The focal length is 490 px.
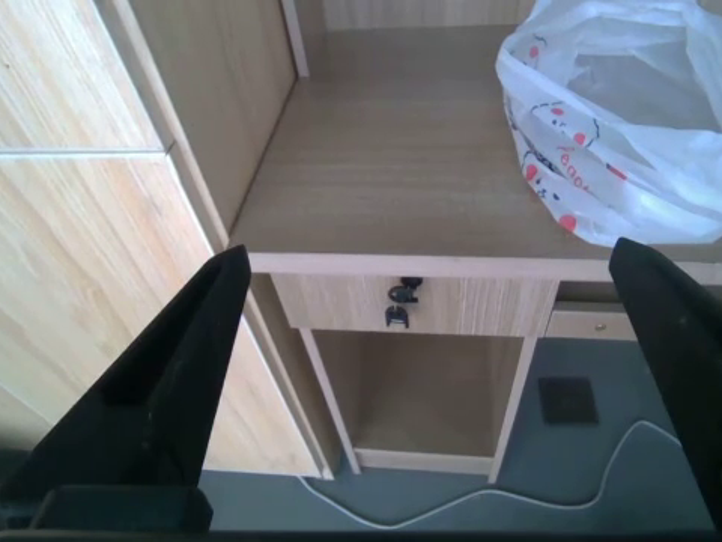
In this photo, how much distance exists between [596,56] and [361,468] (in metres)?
0.844

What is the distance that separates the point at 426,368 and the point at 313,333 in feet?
1.456

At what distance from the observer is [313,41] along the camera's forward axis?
688mm

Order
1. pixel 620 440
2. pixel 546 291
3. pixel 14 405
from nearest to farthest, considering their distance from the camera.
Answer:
pixel 546 291, pixel 14 405, pixel 620 440

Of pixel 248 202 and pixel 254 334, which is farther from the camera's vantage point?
pixel 254 334

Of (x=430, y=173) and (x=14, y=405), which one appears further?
(x=14, y=405)

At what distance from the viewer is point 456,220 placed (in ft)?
1.562

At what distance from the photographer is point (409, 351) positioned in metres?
1.040

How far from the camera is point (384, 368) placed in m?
1.022

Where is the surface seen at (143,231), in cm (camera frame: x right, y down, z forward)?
(-20.2, -3.6, 47.0)

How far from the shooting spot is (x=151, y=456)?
0.080 meters

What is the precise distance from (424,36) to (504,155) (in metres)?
0.289

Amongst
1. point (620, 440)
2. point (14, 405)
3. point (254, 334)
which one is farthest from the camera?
point (620, 440)

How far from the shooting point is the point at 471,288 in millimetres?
495

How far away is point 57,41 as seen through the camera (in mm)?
339

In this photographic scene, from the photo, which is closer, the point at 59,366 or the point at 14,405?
the point at 59,366

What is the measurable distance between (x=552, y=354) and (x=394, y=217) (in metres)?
0.790

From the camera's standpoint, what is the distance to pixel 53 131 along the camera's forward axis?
1.300 feet

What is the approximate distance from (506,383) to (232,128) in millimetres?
535

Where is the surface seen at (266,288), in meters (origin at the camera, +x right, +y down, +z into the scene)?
(-0.107, 0.021, 0.575)

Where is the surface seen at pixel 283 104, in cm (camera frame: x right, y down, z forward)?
(-9.6, -20.8, 63.0)

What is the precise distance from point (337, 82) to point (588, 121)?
358 millimetres

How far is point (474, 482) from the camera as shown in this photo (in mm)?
981
